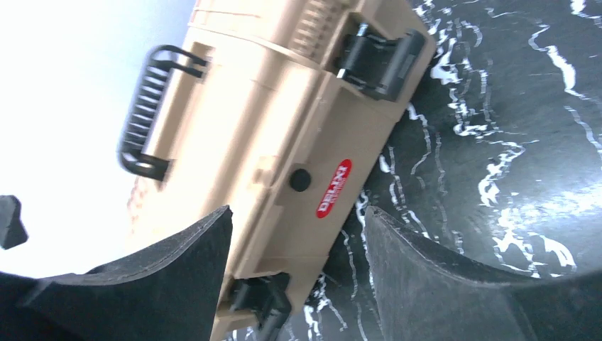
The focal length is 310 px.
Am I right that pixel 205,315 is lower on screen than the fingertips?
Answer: Yes.
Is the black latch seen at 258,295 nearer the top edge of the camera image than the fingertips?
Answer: No.
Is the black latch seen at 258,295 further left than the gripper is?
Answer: Yes.
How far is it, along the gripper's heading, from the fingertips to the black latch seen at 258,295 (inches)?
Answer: About 1.0 inches.
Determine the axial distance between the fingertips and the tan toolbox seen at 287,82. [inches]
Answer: About 5.5 inches.
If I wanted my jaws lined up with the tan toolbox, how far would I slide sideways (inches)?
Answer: Left by 0.3 inches.
